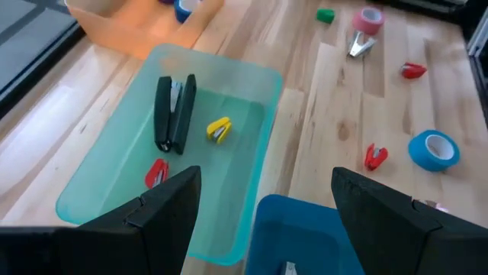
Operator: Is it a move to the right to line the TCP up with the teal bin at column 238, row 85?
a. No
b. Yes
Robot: a.
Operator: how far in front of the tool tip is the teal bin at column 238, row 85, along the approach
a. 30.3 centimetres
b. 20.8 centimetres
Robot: a.
